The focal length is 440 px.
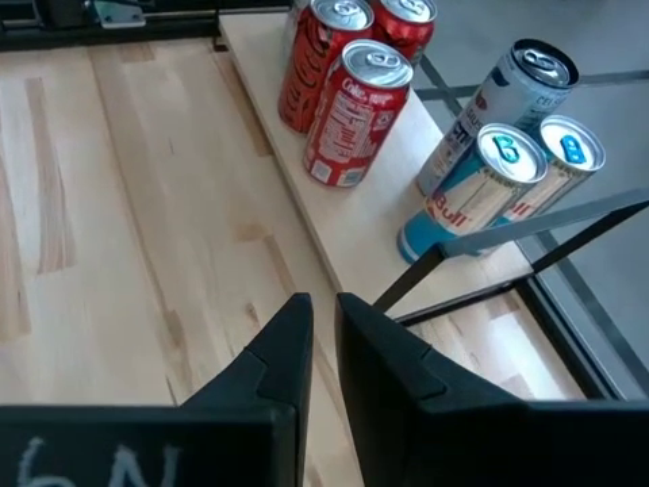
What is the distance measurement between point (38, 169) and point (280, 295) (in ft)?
0.852

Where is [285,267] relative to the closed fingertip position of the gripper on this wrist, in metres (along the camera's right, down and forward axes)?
(-0.039, 0.005, 0.308)

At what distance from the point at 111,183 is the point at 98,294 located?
0.380ft

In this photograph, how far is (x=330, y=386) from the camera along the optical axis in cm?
37.4

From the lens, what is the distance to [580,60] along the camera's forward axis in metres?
2.481

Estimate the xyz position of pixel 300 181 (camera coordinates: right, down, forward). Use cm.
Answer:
(-2.4, -5.8, 41.7)

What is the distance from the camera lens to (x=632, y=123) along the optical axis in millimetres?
2279

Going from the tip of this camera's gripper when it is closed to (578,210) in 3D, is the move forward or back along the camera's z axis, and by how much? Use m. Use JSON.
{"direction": "forward", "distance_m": 0.185}

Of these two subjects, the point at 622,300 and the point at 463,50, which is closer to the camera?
the point at 622,300

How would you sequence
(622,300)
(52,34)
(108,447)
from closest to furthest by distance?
(108,447) → (52,34) → (622,300)

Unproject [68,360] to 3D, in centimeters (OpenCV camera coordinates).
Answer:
(-19.8, 9.1, 32.4)

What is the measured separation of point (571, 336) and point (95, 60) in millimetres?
591

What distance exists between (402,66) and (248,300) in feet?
0.756

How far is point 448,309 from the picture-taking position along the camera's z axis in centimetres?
44.2

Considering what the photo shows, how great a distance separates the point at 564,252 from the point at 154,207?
37.9 cm

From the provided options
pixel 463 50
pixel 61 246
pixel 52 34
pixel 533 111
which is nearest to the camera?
pixel 533 111

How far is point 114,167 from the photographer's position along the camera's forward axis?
420 millimetres

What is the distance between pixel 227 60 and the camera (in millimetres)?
540

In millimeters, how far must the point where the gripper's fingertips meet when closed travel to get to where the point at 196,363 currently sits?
276

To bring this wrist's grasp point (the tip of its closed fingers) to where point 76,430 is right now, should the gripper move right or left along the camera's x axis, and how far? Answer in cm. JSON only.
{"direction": "left", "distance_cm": 2.1}

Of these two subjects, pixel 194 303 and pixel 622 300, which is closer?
pixel 194 303

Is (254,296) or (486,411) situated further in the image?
(254,296)

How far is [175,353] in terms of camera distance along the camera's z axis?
35.0 cm

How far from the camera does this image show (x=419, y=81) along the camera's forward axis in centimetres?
201.4

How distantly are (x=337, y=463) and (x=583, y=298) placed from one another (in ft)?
5.110

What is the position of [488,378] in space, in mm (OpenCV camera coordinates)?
(150, 124, 420)

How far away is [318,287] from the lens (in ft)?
1.367
